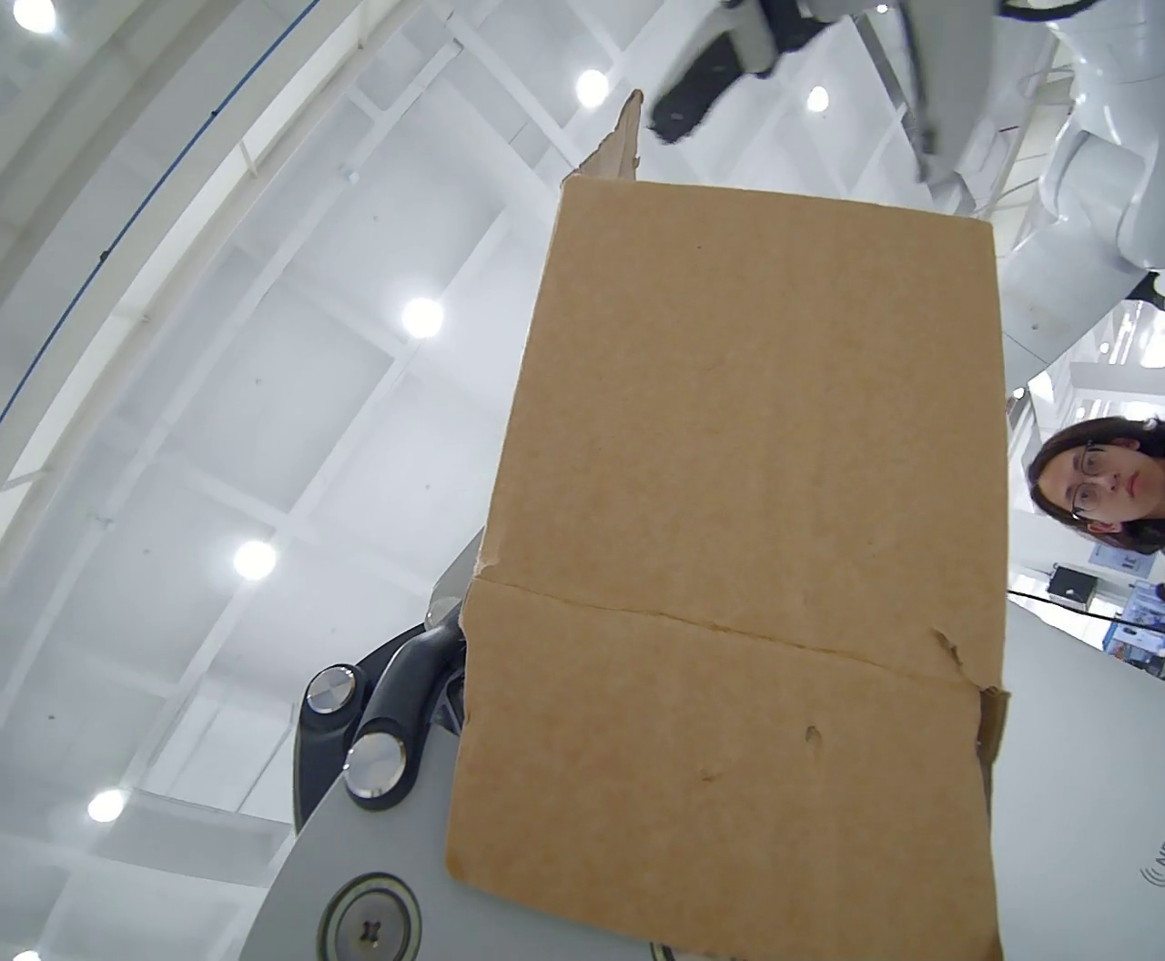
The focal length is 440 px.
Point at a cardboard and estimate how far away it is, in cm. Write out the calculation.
Location: (734, 615)
Endpoints: (479, 556), (1003, 591)
Size in the image = √((1003 − 479)² + (591 − 556)²) = 525 px
Real size ≈ 6.5 cm
Depth = focal length × real size / size in the image = 440 × 6.5 / 525 = 5.4 cm
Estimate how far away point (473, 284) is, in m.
3.476
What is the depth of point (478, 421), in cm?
374.7
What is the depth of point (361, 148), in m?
3.067
